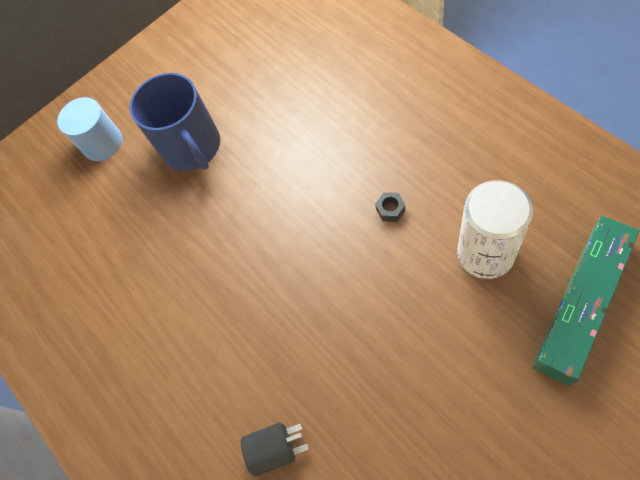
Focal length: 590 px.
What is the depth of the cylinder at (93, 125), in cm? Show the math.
Real size ≈ 5.9 cm
Opposite edges: (74, 144), (106, 114)
Size in the image = sqrt((106 - 74)^2 + (144 - 114)^2) = 44 px
Depth = focal length * real size / size in the image = 590 * 5.9 / 44 = 79.1 cm
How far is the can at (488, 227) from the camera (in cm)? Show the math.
Real size ≈ 6.6 cm
Opposite edges: (463, 217), (522, 241)
Size in the image = sqrt((522 - 463)^2 + (241 - 217)^2) = 64 px
Depth = focal length * real size / size in the image = 590 * 6.6 / 64 = 60.8 cm
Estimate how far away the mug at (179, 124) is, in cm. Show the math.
Real size ≈ 13.4 cm
Opposite edges: (147, 80), (207, 162)
Size in the image = sqrt((207 - 147)^2 + (162 - 80)^2) = 102 px
Depth = focal length * real size / size in the image = 590 * 13.4 / 102 = 77.5 cm
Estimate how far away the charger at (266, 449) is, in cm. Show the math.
Real size ≈ 6.3 cm
Opposite edges: (244, 458), (302, 436)
Size in the image = sqrt((302 - 244)^2 + (458 - 436)^2) = 62 px
Depth = focal length * real size / size in the image = 590 * 6.3 / 62 = 60.0 cm
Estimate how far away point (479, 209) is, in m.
0.586
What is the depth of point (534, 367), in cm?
62.6
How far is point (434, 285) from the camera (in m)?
0.688
